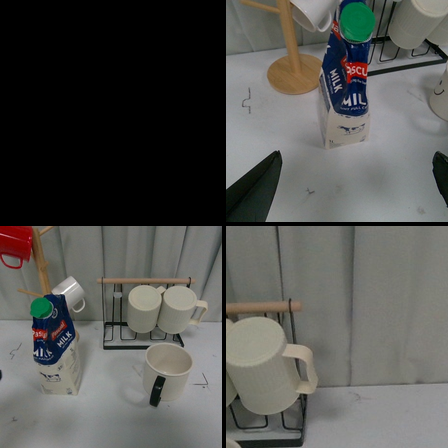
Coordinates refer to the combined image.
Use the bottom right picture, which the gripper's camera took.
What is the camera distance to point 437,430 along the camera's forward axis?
0.514 meters

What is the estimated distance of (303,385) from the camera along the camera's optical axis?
46.4cm

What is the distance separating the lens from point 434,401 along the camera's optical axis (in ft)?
1.902

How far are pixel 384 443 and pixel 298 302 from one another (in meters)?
0.210

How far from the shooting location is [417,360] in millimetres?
596

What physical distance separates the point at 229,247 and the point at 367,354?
0.241m

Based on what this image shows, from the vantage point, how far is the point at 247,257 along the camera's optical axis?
1.636ft

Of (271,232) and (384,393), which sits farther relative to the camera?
(384,393)

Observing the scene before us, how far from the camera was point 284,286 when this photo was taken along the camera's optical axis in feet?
1.702

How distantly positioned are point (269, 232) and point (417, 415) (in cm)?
31.5

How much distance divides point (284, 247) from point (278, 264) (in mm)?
23

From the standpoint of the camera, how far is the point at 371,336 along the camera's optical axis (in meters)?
0.566

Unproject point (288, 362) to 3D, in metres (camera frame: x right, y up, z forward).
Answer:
(-0.053, -0.029, 0.430)

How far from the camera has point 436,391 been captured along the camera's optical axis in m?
0.606

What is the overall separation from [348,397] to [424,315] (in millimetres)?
170

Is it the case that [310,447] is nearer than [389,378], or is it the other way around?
[310,447]

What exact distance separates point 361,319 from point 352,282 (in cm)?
5.6

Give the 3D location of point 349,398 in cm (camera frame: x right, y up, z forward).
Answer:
(1.9, -9.6, 59.5)

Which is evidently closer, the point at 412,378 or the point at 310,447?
the point at 310,447

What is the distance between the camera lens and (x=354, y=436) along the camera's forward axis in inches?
20.00

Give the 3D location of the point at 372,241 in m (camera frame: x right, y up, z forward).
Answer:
(0.044, 0.116, 0.495)
